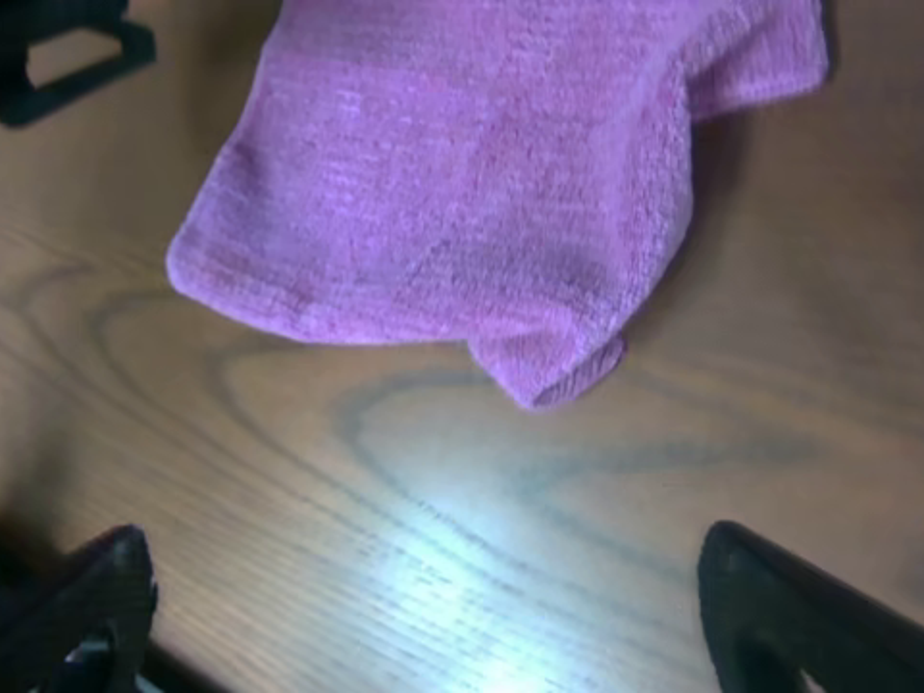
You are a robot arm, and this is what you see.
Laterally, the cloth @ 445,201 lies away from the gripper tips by 1.2 cm to the right.
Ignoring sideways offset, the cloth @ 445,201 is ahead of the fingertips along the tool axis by 22.2 cm.
